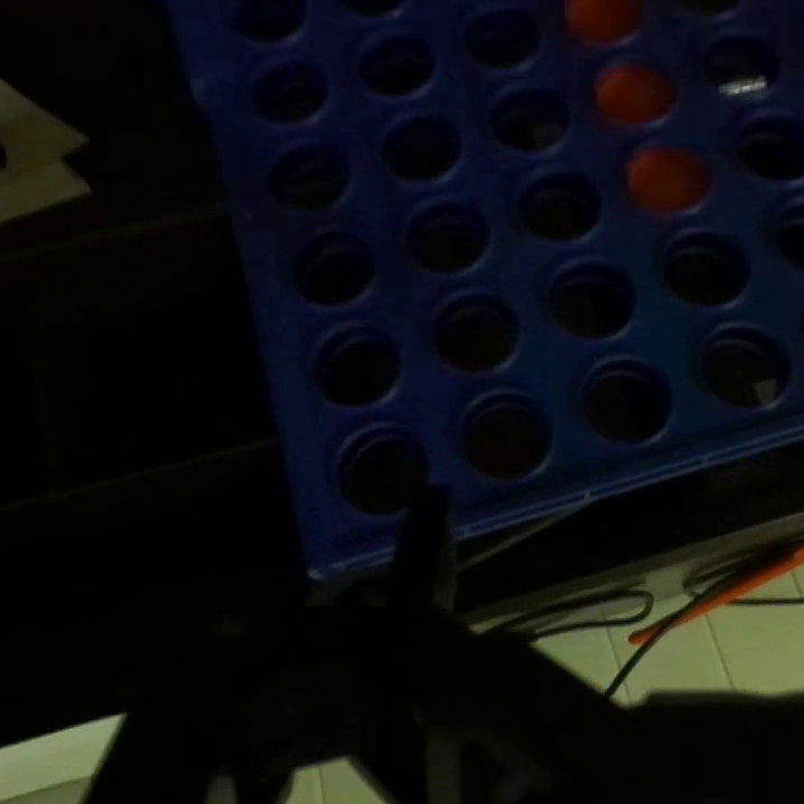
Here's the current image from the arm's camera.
Q1. Determine the physical width of the orange chip at (668, 180).
A) 0.119 m
B) 0.042 m
C) 0.025 m
D) 0.070 m
A1. C

Q2. what depth is the orange chip at (668, 180) at
A) 0.253 m
B) 0.736 m
C) 1.255 m
D) 0.431 m
A2. A

Q3. What is the depth value of the gameboard at (634, 239)?
A) 0.244 m
B) 0.509 m
A3. A

